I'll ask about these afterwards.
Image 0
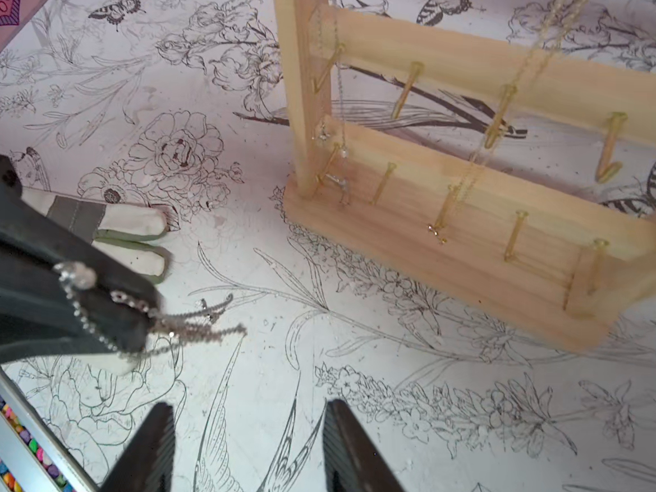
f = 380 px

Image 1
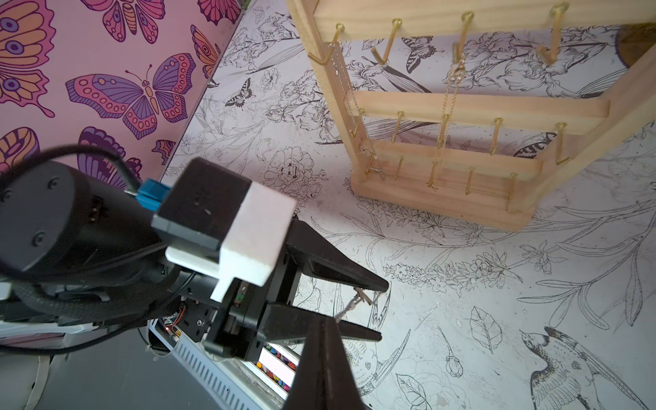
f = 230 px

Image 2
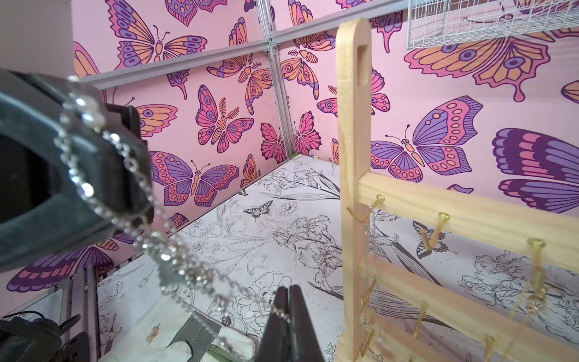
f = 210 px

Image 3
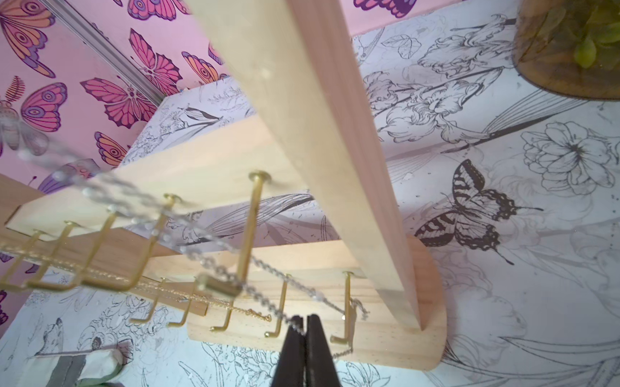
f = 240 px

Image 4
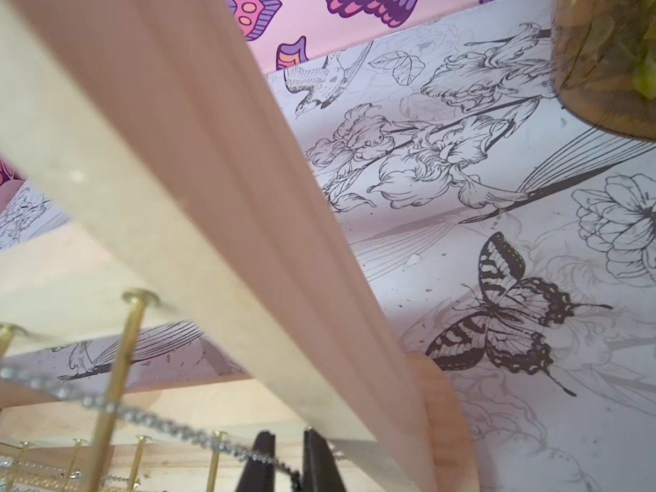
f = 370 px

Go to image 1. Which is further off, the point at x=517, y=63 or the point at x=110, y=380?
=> The point at x=110, y=380
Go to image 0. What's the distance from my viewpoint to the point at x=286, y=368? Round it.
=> 32 centimetres
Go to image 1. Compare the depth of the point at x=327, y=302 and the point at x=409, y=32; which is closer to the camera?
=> The point at x=409, y=32
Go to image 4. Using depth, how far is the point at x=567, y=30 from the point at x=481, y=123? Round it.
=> 7 centimetres
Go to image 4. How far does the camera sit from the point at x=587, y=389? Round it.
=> 18 centimetres
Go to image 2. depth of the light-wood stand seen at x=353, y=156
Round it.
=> 16 centimetres
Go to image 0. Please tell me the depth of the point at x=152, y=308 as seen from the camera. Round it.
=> 8 centimetres
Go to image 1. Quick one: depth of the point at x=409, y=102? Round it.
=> 22 centimetres
